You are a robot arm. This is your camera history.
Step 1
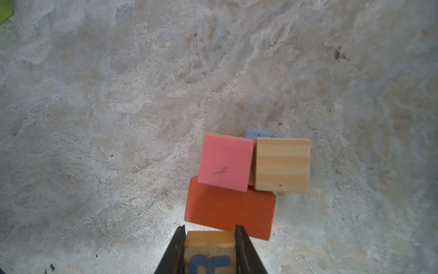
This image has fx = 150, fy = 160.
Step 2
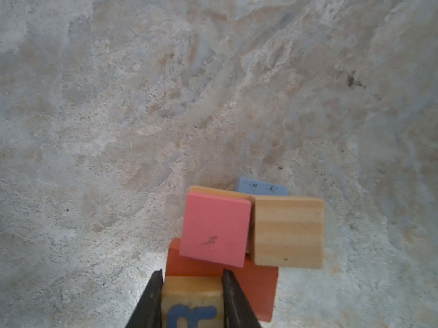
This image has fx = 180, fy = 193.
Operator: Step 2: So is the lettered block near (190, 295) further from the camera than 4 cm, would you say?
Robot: Yes.
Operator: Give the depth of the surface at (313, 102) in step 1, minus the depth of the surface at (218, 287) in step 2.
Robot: 4.9 cm.
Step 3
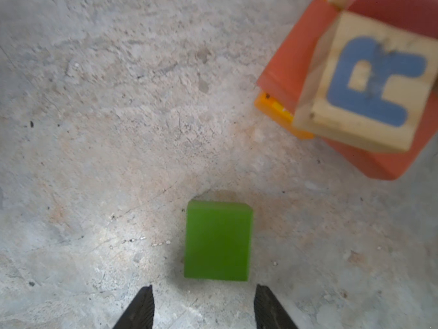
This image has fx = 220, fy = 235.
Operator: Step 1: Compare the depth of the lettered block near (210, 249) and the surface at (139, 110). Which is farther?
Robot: The surface at (139, 110).
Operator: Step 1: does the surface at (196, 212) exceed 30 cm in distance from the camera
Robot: No.
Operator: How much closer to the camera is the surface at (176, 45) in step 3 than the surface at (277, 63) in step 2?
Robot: 3.5 cm.
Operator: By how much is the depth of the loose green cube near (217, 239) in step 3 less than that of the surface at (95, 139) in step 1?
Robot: 5.6 cm.
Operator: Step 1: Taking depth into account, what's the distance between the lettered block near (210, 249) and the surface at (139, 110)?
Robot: ~12.6 cm.
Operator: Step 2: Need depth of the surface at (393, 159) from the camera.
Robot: ~13.9 cm.
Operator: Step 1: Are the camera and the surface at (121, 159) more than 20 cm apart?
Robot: No.
